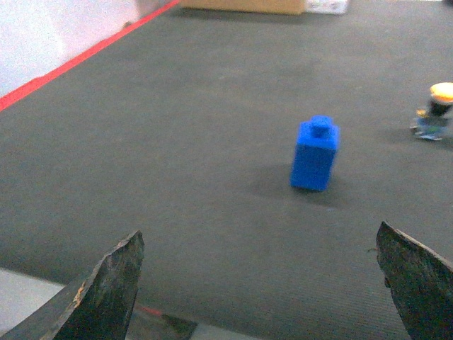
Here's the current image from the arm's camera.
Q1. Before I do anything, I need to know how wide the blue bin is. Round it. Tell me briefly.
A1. Around 2 inches, I'd say.

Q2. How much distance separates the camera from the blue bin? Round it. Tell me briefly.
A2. The camera is 13 inches from the blue bin.

